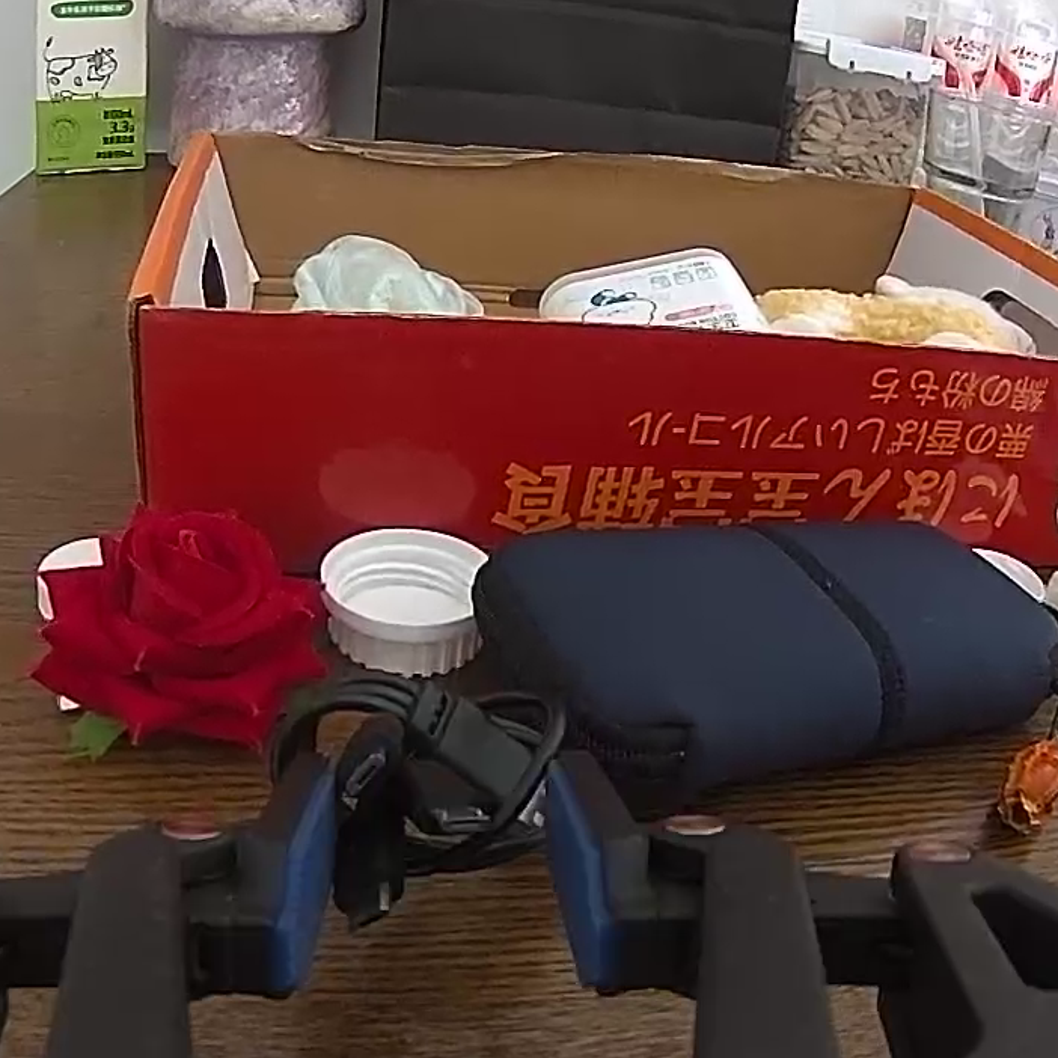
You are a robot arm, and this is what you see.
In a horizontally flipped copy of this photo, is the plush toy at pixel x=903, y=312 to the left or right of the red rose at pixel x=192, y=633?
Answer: Left.
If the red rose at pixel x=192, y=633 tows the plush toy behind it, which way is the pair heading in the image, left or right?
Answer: Left.
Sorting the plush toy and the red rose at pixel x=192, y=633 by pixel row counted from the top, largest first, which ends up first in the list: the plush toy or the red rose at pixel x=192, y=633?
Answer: The red rose.
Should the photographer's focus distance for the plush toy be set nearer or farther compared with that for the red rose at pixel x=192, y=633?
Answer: Farther.
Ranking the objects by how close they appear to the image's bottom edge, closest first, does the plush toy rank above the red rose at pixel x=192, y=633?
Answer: No.
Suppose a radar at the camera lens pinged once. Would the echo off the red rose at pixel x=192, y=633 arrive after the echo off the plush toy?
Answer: No.
